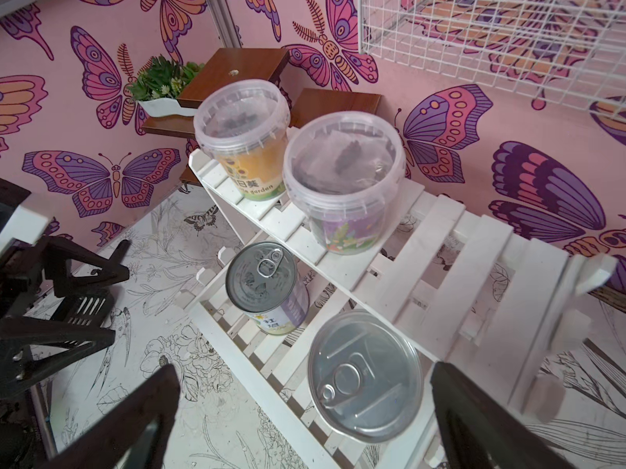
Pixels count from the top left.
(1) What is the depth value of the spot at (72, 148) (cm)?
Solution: Roughly 53.0 centimeters
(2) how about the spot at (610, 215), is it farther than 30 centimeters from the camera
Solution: Yes
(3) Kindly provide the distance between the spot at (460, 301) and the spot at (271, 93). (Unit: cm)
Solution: Roughly 18.2 centimeters
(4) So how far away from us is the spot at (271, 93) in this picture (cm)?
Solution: Roughly 19.1 centimeters
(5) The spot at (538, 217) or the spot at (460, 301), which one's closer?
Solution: The spot at (460, 301)
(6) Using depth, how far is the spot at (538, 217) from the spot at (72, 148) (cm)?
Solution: Roughly 87.5 centimeters
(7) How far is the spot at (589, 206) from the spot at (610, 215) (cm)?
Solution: Roughly 2.3 centimeters
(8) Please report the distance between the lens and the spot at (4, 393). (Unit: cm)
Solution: Roughly 19.9 centimeters
